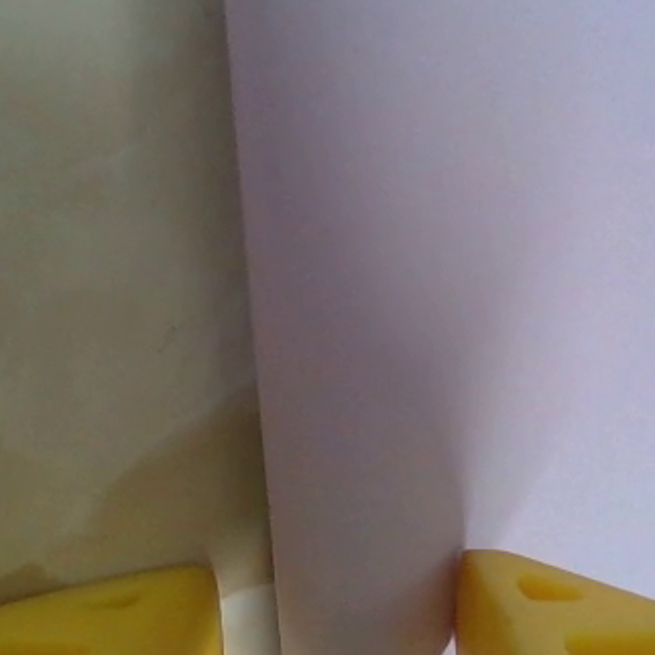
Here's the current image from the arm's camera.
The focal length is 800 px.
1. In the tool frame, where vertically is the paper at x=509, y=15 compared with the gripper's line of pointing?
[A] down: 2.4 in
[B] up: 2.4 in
B
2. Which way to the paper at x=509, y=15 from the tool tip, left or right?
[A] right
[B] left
A
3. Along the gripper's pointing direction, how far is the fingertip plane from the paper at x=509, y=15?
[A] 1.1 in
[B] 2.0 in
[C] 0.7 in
C
